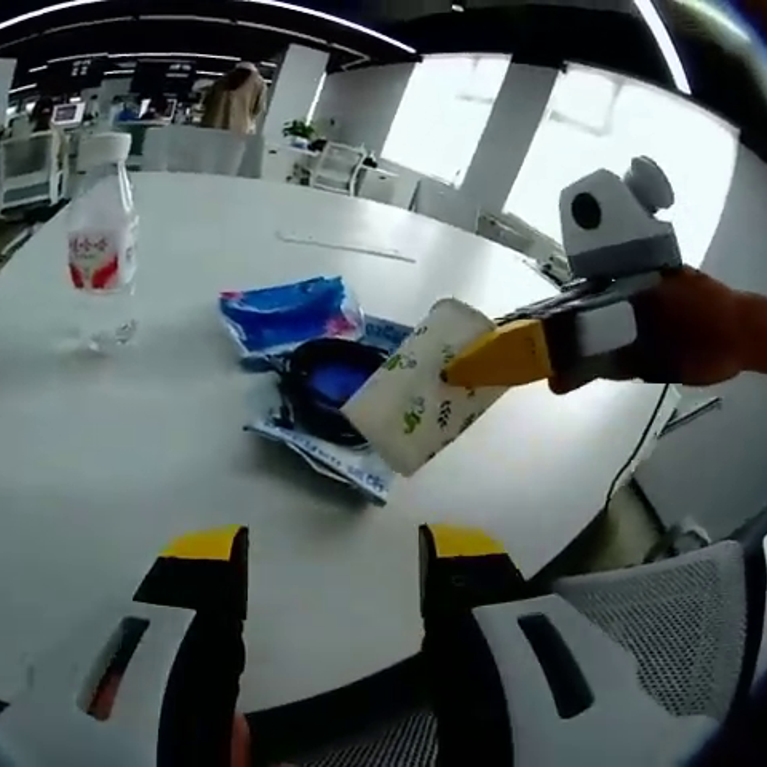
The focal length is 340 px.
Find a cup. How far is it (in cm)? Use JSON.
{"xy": [417, 408], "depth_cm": 15.0}
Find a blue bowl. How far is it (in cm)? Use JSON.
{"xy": [328, 374], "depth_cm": 27.5}
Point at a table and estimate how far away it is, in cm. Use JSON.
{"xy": [53, 464], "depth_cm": 15.2}
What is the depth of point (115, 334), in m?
0.23
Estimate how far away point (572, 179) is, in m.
1.83
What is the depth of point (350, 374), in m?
0.28
